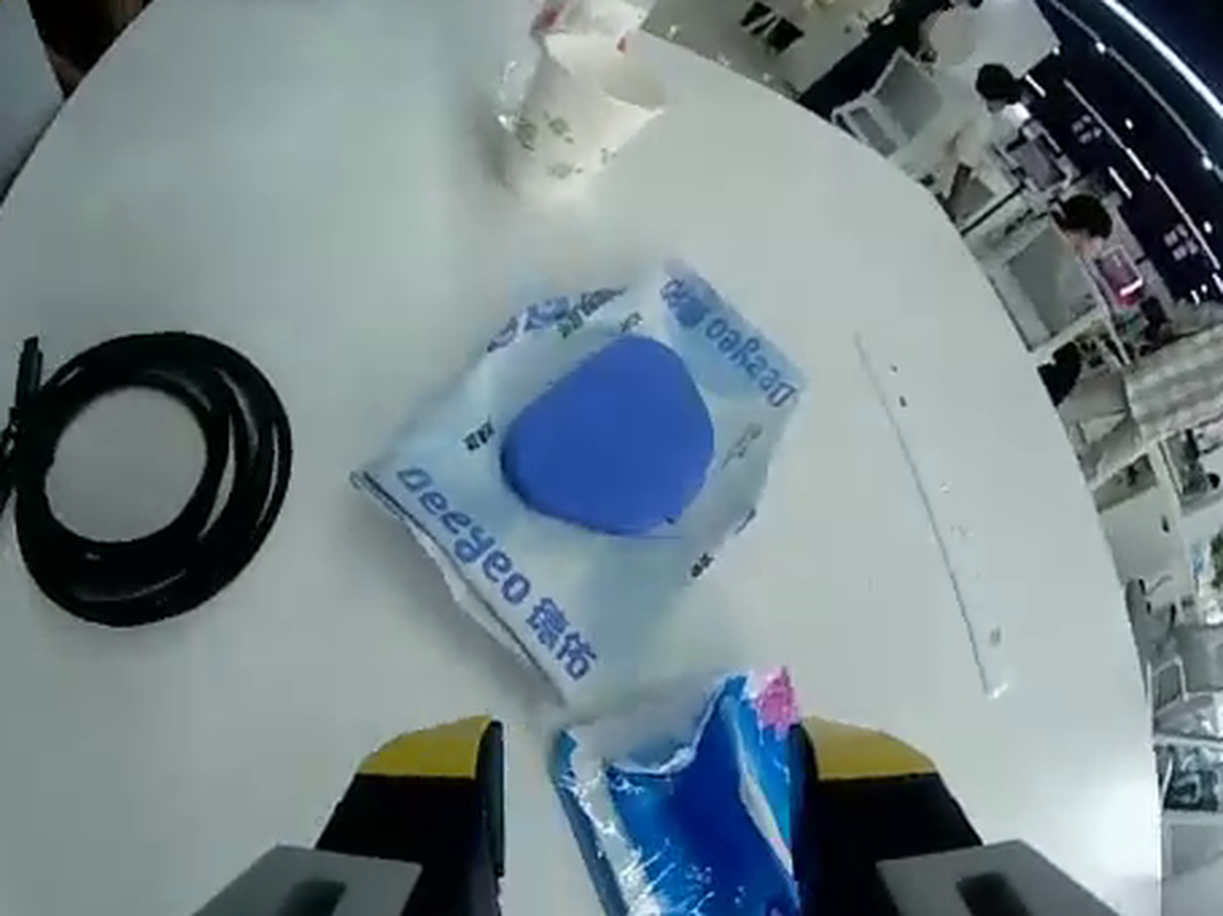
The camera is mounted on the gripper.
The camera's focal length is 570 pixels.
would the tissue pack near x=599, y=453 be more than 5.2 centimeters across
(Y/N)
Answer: Y
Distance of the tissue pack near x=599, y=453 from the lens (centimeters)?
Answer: About 22.5 centimeters.
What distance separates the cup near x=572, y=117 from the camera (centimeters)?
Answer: The depth is 23.5 centimeters.
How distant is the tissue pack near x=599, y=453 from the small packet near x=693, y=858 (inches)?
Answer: That's roughly 6.3 inches.
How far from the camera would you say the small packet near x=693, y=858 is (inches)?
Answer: It's roughly 6.8 inches from the lens.
